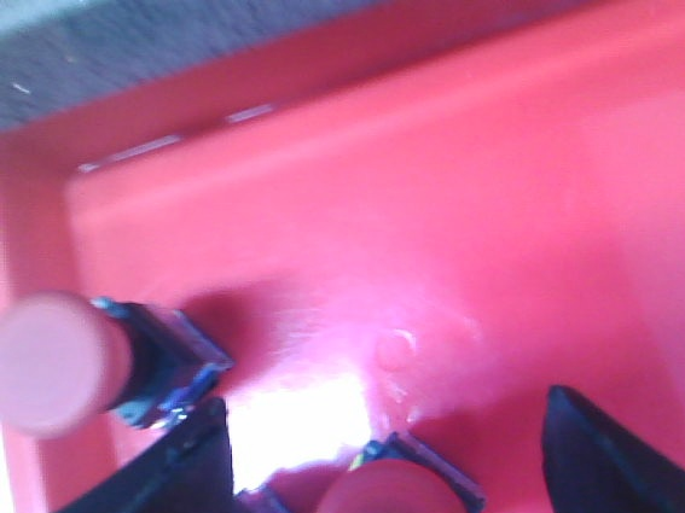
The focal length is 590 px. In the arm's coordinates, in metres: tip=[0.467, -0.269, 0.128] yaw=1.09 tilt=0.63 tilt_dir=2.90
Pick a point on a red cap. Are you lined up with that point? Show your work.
Red cap: at (65, 355)
Where the gripper would land if it went straight down: (439, 432)
Offset right in the image ≈ -0.088 m
Offset up in the image ≈ 0.022 m
Image right, in the arm's axes = (cos(yaw), sin(yaw)) = (cos(1.09), sin(1.09)) = (0.462, 0.887)
Image up, in the arm's axes = (-sin(yaw), cos(yaw)) = (-0.887, 0.462)
Move = offset right × image right + offset up × image up = -0.088 × (0.462, 0.887) + 0.022 × (-0.887, 0.462) = (-0.060, -0.068) m
New position = tip + move = (0.467, -0.269) + (-0.060, -0.068) = (0.407, -0.337) m
Length of the move = √((-0.060)² + (-0.068)²) = 0.091 m
Lined up (within 0.02 m)? 0.091 ≥ 0.02, so no
